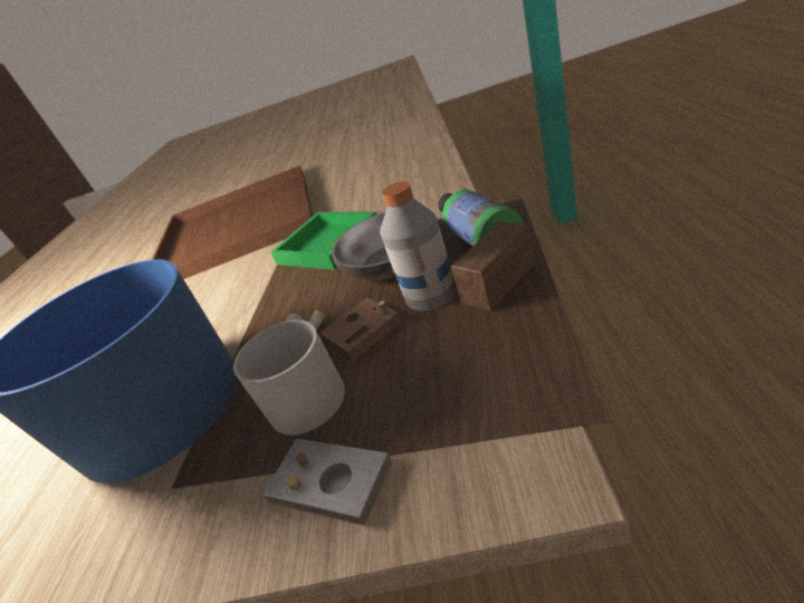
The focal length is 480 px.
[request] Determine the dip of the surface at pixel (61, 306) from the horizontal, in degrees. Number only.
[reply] 89
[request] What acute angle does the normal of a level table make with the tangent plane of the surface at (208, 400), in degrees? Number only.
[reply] 3
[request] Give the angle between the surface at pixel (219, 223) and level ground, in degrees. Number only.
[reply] 0
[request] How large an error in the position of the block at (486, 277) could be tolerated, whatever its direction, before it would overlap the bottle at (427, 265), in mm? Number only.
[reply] 17
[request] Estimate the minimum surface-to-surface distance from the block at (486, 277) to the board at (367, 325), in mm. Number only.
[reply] 70
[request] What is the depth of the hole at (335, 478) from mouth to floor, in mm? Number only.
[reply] 11
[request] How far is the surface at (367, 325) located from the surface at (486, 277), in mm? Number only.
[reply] 140
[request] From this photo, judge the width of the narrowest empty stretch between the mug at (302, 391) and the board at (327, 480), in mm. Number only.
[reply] 15
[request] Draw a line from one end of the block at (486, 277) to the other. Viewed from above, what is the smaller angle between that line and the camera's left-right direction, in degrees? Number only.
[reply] 47
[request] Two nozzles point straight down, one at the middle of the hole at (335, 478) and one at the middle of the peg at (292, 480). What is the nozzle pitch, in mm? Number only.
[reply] 35
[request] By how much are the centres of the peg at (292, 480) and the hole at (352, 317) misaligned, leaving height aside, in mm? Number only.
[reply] 210
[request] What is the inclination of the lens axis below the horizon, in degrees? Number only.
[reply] 34
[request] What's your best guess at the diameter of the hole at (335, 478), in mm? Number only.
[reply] 28
